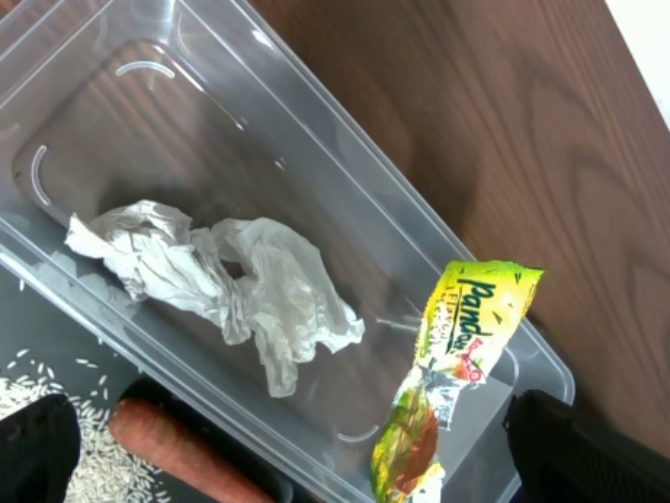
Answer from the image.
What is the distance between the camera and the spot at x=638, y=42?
400 millimeters
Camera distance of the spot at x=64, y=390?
247 millimeters
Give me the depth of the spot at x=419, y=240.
245 millimeters
